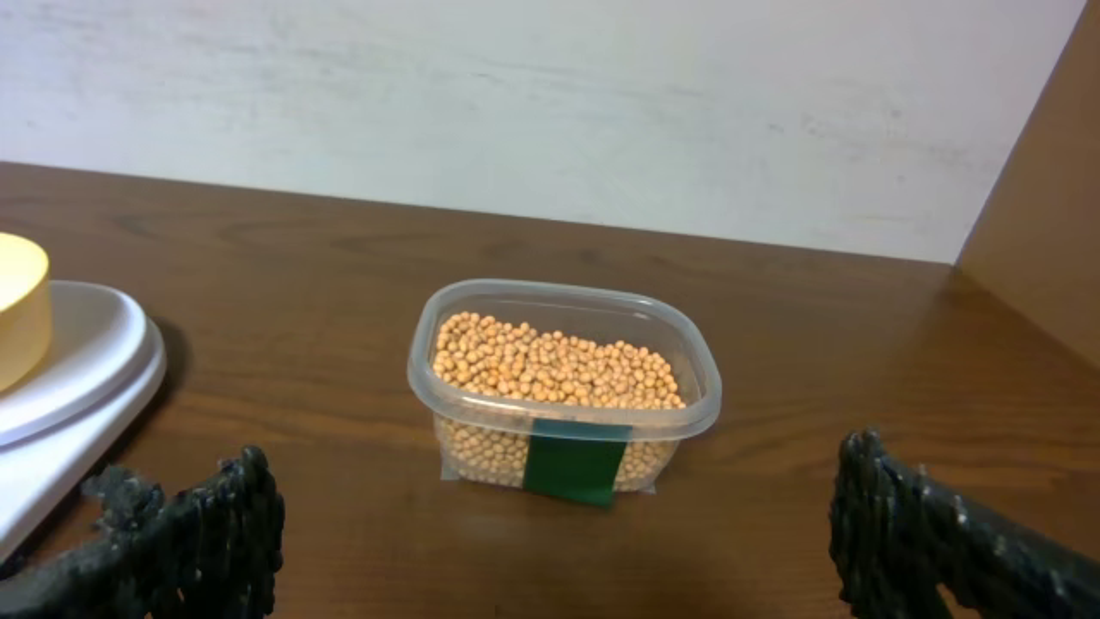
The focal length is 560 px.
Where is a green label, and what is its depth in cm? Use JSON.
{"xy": [571, 471], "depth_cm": 27.8}
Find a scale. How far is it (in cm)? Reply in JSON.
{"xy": [74, 403], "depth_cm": 26.9}
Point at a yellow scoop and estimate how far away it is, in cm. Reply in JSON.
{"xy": [24, 263], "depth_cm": 27.5}
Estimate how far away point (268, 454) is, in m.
0.297
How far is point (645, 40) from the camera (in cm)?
52.7
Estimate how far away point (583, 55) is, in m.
0.532
